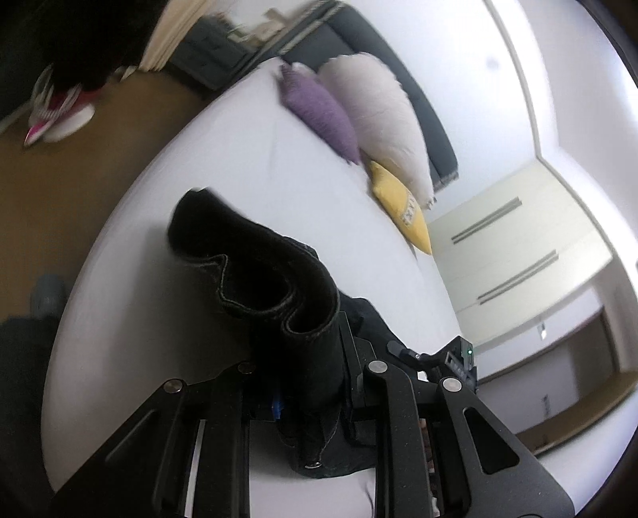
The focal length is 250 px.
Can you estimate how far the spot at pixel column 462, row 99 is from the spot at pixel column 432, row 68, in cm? Best guess: 45.1 cm.
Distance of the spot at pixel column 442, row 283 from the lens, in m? It's about 1.689 m away.
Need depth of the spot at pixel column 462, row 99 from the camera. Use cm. The spot at pixel column 462, row 99 sits about 167.7 cm away.
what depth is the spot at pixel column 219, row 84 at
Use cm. Estimated at 143.2 cm.
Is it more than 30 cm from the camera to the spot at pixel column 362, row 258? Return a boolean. true
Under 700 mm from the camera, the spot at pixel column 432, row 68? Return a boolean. false
